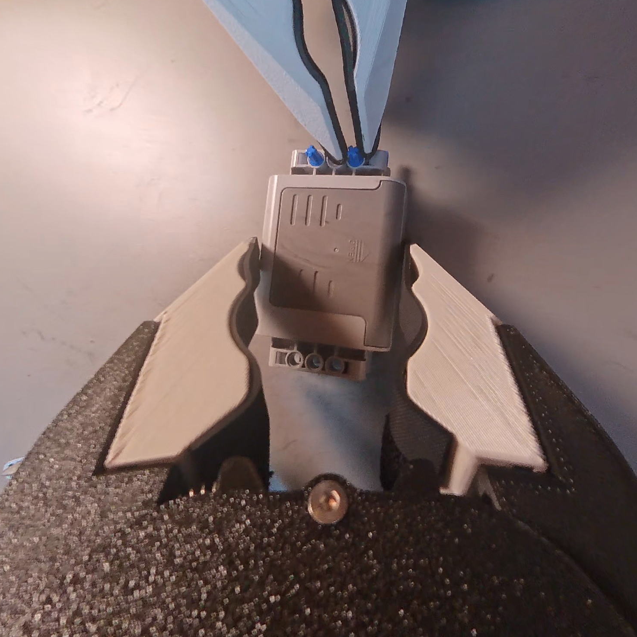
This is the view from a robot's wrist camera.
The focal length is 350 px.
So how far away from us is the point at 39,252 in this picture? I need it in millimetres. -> Somewhere near 208 mm.
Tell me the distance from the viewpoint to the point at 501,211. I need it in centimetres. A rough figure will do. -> About 14 cm from the camera.
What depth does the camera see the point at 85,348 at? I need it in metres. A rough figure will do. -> Close to 0.20 m.
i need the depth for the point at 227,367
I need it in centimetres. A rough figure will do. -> It's roughly 8 cm from the lens.
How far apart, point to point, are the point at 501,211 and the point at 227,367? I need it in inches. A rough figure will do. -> Straight line: 5 in.
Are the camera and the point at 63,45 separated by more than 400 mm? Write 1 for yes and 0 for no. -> 0
